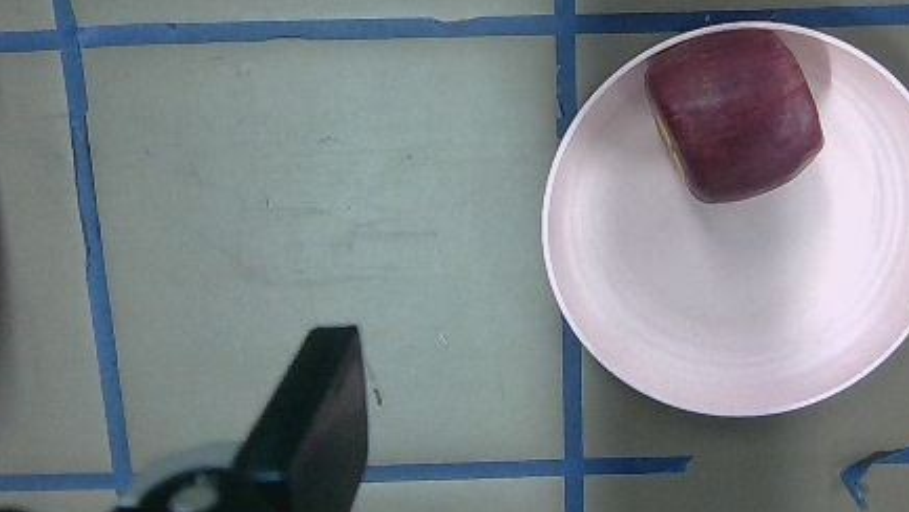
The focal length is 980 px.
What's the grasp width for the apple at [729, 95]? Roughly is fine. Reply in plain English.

7 cm or so.

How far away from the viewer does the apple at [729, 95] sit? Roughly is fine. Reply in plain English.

It's roughly 41 cm from the lens.

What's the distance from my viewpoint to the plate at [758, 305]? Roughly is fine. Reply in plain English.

Maybe 50 cm.

